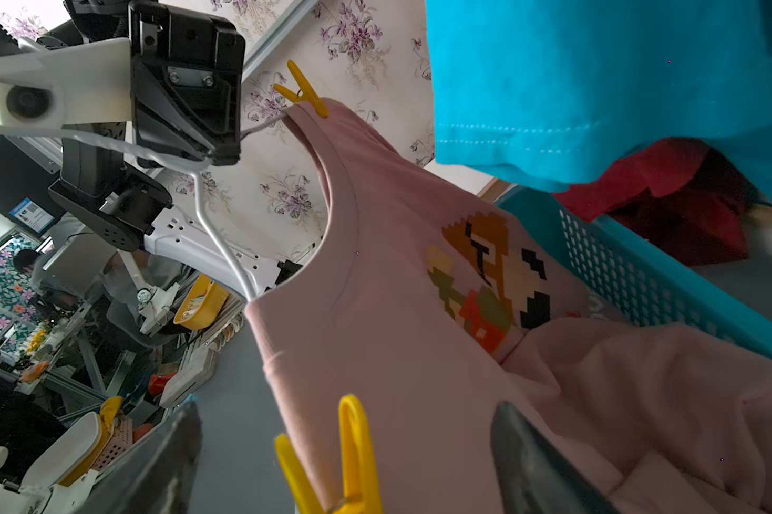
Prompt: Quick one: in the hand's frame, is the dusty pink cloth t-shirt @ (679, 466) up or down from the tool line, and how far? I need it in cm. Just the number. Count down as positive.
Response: 12.2

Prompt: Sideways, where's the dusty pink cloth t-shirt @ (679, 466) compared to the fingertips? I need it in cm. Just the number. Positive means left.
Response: -19.4

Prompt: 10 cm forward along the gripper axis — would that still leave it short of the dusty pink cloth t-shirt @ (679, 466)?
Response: no

